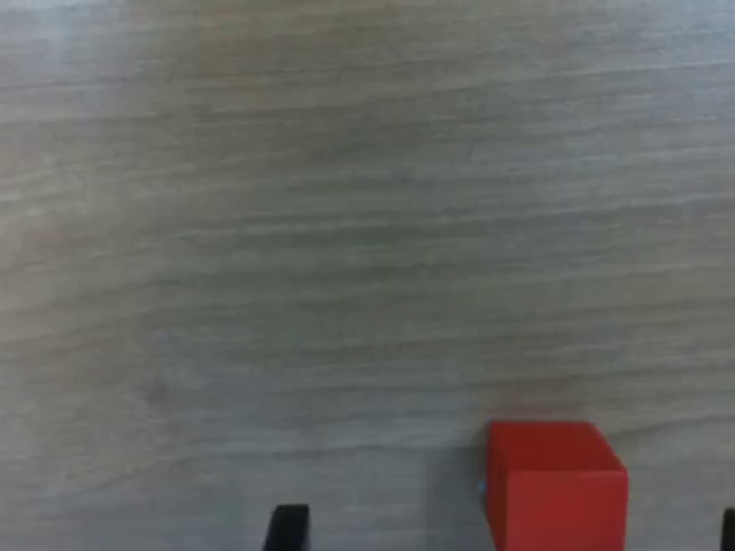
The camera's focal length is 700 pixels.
Give me the range from the camera to point (215, 436). In centimetres, please.
Answer: 17.3cm
how far away is point (337, 254) from the camera in this shot
In centimetres, please.
Answer: 16.3cm
Depth to point (698, 242), please. In centimetres, please.
Answer: 16.3cm
How far off is point (72, 157) from whoever took this picture? In centimetres, please.
Answer: 15.8cm
distance from point (215, 436) to point (78, 427)? In centimetres, please.
Answer: 3.3cm
what's the real distance point (72, 157) to point (698, 242)
In centimetres, please.
Answer: 14.3cm
